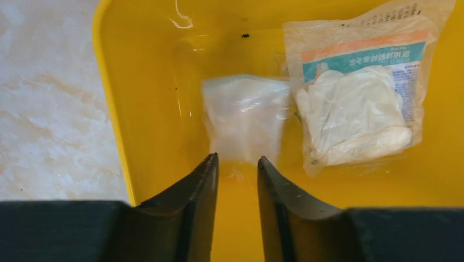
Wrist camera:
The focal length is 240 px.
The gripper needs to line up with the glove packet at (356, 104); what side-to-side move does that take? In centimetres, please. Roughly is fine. 9 centimetres to the right, more or less.
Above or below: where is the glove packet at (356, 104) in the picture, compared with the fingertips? In the picture, the glove packet at (356, 104) is above the fingertips.
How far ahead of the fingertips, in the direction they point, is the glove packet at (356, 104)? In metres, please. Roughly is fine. 0.05 metres ahead.
